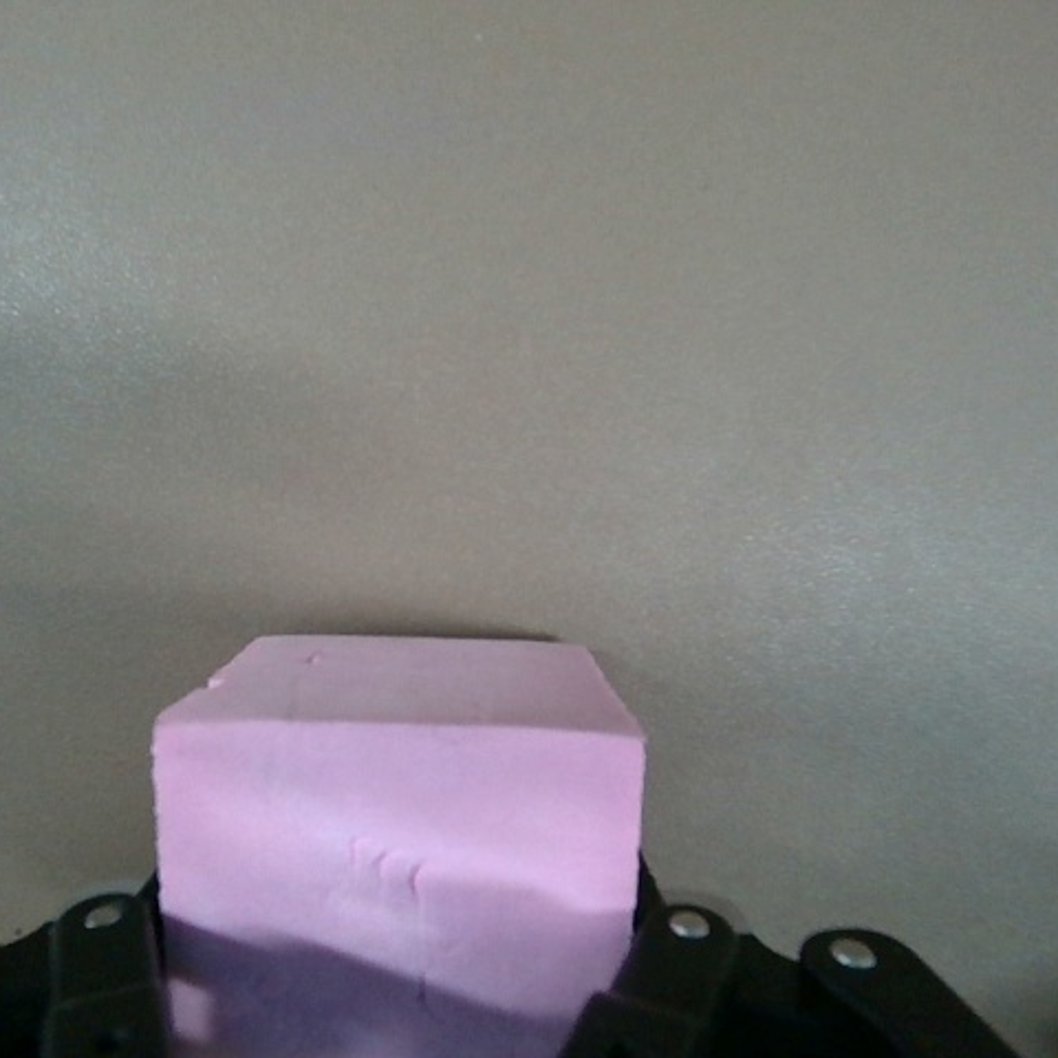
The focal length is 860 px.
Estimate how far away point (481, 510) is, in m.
0.169
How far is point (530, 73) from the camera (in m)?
0.164
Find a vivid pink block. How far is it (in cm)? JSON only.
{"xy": [402, 816], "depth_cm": 10.8}
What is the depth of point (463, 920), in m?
0.109
